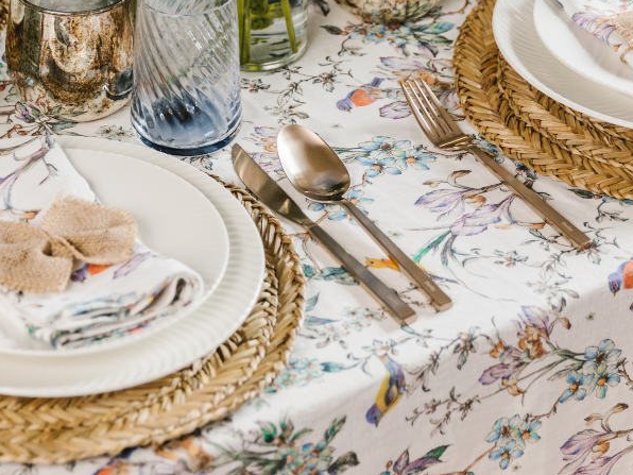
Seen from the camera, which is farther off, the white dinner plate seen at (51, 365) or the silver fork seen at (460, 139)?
The silver fork.
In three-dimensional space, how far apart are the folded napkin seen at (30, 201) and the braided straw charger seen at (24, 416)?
About 16.1 centimetres.
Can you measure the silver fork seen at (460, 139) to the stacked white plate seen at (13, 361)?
About 39.7 centimetres.
